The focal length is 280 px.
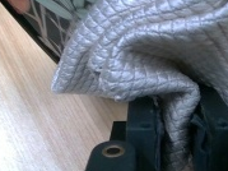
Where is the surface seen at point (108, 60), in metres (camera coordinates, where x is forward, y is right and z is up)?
(0.085, -0.001, 0.008)

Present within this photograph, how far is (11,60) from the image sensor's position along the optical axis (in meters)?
0.146

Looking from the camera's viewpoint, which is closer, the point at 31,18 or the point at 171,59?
the point at 171,59

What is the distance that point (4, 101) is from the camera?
0.138 m

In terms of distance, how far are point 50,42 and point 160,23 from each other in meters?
0.041

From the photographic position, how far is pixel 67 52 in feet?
0.301

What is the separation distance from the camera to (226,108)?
79 mm

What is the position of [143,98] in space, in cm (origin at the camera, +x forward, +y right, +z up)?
(9.0, 1.0, -0.4)

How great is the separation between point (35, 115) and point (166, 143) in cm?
7.0

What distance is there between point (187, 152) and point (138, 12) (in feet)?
0.156

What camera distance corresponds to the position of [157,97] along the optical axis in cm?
9.2

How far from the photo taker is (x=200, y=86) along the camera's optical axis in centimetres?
9.3

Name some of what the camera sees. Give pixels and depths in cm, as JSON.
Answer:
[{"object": "grey quilted cloth", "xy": [160, 41], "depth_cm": 7.9}]

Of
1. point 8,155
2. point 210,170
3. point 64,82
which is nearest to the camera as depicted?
point 210,170

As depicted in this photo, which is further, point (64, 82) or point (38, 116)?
point (38, 116)

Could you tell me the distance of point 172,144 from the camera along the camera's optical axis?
8.8 centimetres

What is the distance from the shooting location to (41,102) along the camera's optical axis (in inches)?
5.39
